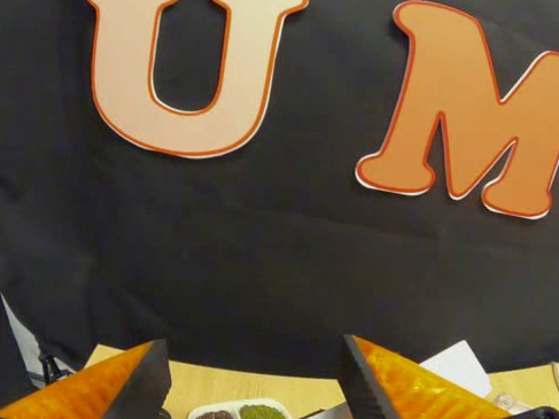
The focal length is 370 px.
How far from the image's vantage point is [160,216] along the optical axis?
538mm

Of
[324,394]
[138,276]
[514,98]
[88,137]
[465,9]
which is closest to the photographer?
[465,9]

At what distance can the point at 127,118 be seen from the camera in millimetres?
470

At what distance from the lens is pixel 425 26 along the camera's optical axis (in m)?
0.40

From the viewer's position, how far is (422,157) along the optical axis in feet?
1.57

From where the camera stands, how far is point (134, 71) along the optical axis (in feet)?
1.44

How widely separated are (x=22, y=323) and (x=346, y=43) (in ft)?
2.96

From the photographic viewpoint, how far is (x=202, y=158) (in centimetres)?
49.4

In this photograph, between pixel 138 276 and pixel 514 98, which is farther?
pixel 138 276

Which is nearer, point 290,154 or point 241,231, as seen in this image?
point 290,154

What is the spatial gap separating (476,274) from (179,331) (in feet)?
1.82

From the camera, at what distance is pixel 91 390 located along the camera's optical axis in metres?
0.10

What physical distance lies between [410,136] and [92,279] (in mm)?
639

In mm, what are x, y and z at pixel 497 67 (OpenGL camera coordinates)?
(315, 224, -419)

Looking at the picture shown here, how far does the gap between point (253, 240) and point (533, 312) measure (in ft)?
1.99

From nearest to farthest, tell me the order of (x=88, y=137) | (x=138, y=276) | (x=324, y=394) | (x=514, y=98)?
(x=514, y=98)
(x=88, y=137)
(x=324, y=394)
(x=138, y=276)

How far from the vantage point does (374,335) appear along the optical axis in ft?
2.04

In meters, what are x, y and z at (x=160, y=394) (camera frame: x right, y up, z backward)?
(-0.049, -0.090, -0.132)

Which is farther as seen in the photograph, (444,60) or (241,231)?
(241,231)

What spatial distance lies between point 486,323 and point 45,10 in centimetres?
98.9

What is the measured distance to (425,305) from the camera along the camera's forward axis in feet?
1.93

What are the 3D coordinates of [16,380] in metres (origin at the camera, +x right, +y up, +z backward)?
(-0.631, -0.488, -0.633)

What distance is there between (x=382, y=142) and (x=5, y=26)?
619 mm
